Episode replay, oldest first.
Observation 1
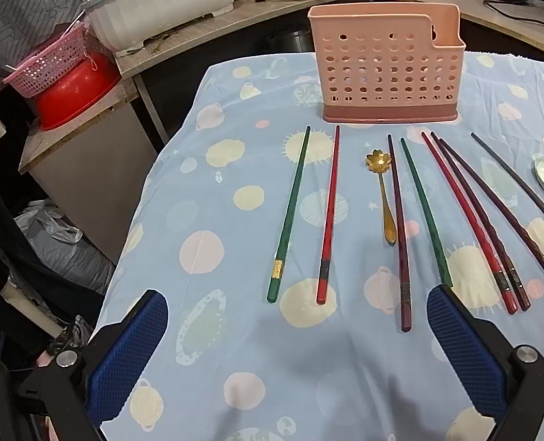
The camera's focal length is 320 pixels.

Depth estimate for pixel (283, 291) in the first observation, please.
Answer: 0.266m.
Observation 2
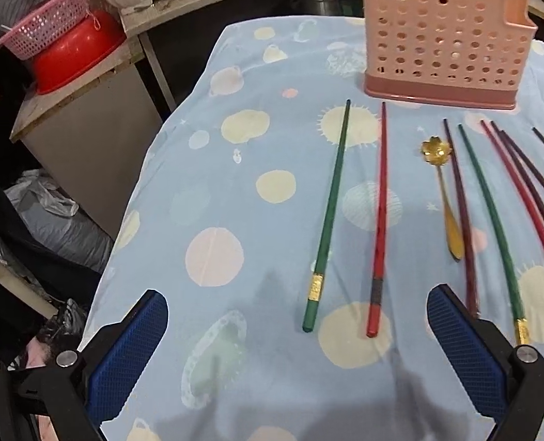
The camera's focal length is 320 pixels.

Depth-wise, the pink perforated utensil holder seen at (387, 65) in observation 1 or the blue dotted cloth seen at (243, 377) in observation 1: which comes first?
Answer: The blue dotted cloth, I think.
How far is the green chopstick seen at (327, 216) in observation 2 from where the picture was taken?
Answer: 0.241m from the camera.
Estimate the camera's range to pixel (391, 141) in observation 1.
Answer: I'd say 0.352m.
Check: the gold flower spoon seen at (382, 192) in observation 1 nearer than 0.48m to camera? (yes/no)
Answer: Yes.
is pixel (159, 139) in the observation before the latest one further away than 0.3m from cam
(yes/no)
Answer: Yes.
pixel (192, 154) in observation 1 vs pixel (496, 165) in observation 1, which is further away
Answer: Pixel (192, 154) in observation 1.
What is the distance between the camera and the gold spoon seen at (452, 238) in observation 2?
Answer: Roughly 0.208m.
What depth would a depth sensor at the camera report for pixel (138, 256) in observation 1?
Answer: Roughly 0.321m.
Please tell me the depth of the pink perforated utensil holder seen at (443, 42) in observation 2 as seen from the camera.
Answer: Close to 0.237m.
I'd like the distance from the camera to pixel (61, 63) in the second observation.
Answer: About 0.559m from the camera.
